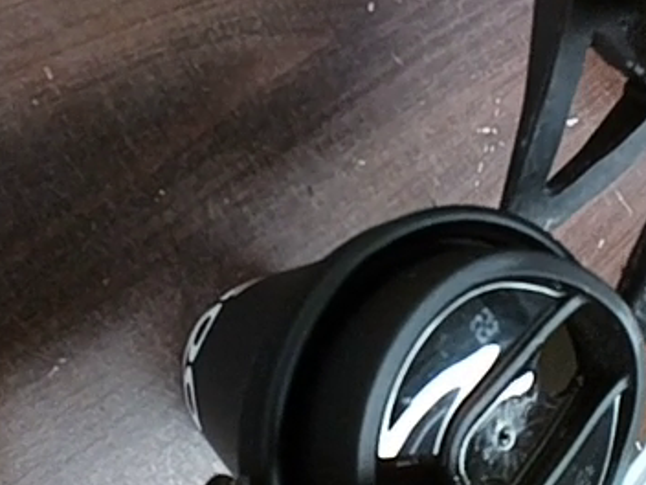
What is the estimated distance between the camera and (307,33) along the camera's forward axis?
0.229 m

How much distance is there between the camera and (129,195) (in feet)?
0.643

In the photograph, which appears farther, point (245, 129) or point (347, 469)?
point (245, 129)

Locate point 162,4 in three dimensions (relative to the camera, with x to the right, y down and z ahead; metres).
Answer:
(-0.058, -0.084, 0.204)

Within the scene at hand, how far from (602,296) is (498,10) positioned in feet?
0.694

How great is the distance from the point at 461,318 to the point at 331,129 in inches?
5.63

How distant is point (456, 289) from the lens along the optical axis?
0.098 metres

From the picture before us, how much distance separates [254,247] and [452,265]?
0.122 meters

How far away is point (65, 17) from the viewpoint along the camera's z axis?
188 millimetres

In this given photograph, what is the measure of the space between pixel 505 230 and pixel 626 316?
0.030 meters

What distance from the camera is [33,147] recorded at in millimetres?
182

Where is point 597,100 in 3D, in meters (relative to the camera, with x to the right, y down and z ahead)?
(0.149, -0.076, 0.306)

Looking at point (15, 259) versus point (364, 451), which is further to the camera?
point (15, 259)

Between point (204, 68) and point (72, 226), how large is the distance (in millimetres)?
72

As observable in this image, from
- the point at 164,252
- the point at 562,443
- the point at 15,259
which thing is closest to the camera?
the point at 562,443

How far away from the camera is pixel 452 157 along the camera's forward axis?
256mm

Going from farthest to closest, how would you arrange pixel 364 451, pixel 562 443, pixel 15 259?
pixel 15 259, pixel 562 443, pixel 364 451

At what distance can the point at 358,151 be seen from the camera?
236mm

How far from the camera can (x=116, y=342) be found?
0.191m

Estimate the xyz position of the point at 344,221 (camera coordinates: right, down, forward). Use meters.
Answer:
(0.008, -0.008, 0.231)

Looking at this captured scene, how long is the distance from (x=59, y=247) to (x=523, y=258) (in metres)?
0.143

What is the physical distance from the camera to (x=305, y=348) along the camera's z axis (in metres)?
0.100

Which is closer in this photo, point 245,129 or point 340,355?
point 340,355
